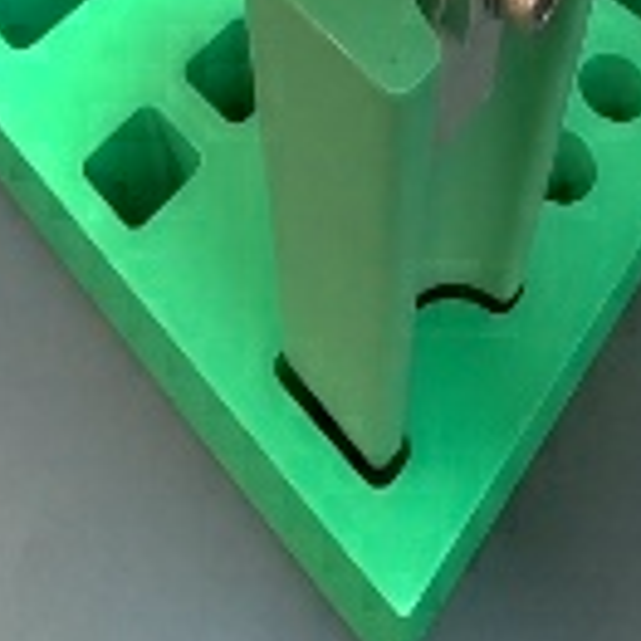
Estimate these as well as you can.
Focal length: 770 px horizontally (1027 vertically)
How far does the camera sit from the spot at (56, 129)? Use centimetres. 23
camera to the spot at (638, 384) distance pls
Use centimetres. 25
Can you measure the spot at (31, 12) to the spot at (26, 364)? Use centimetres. 10
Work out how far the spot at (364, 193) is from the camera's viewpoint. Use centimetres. 12
